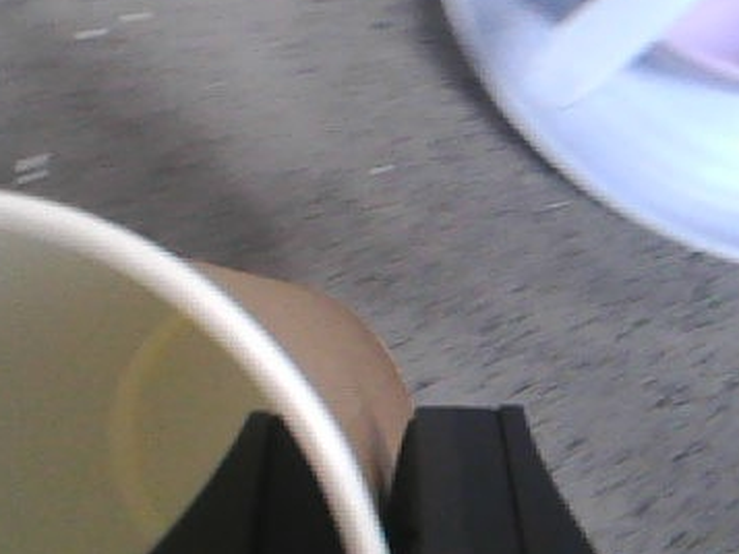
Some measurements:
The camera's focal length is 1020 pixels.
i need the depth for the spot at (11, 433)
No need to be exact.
From where the picture was taken, the spot at (11, 433) is about 16 centimetres away.
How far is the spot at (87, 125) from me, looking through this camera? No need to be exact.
The estimated depth of the spot at (87, 125) from the camera is 31 centimetres.
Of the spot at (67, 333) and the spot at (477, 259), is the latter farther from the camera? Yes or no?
Yes
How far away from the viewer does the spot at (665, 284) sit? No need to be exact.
Measured from the camera, the spot at (665, 284) is 29 centimetres away.
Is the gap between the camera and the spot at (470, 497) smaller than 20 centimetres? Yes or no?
Yes
